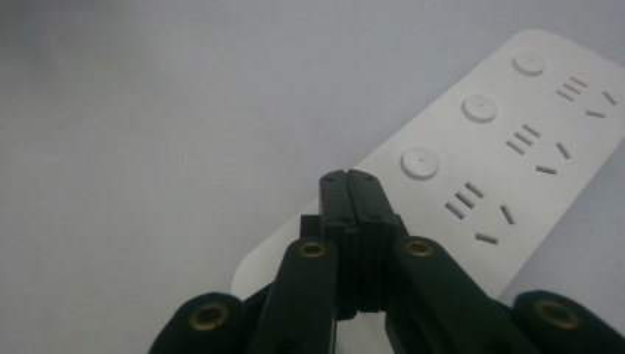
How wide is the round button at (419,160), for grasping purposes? 1.4 centimetres
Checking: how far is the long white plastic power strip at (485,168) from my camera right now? 12.5 centimetres
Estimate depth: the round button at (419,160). 12.6 centimetres
